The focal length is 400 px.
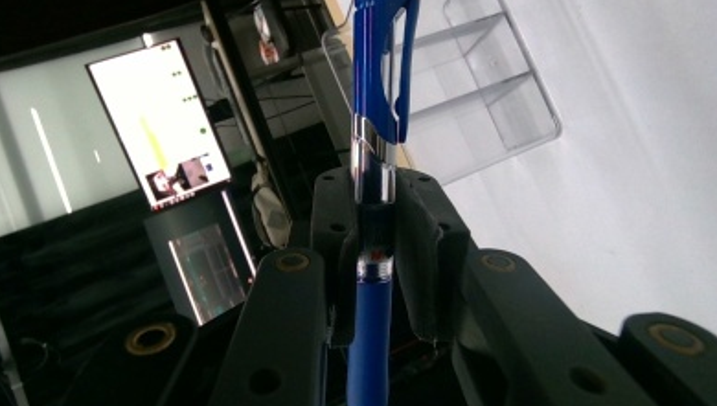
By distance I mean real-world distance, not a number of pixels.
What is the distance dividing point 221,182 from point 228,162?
0.252ft

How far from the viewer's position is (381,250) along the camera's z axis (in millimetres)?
98

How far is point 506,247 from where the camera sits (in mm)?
349

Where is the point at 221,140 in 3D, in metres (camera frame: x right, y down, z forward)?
(-0.485, -0.221, 1.388)

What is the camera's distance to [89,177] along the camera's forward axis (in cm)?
177.5

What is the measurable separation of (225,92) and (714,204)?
140.4 cm

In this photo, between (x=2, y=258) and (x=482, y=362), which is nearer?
(x=482, y=362)

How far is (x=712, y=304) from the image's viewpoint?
0.199 m

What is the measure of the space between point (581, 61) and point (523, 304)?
196 mm

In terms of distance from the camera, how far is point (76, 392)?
0.049 meters

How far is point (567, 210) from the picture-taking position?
0.264 m

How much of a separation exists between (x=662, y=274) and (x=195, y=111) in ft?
4.620

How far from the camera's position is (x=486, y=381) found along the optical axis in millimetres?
68

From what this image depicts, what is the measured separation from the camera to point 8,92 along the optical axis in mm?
1735

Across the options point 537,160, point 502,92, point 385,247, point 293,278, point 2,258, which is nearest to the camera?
point 293,278

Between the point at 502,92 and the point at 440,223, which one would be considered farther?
the point at 502,92

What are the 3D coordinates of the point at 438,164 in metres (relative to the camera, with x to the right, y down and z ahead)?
(0.044, -0.021, 0.222)

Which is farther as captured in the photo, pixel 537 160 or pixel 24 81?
pixel 24 81

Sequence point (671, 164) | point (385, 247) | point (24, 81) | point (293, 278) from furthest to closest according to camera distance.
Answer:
1. point (24, 81)
2. point (671, 164)
3. point (385, 247)
4. point (293, 278)

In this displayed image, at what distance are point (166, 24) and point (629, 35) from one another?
66.18 inches

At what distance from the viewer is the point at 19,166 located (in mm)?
1716

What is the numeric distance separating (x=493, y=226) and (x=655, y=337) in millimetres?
304

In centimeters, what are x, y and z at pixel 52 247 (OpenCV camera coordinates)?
(-130.3, 18.8, 164.0)
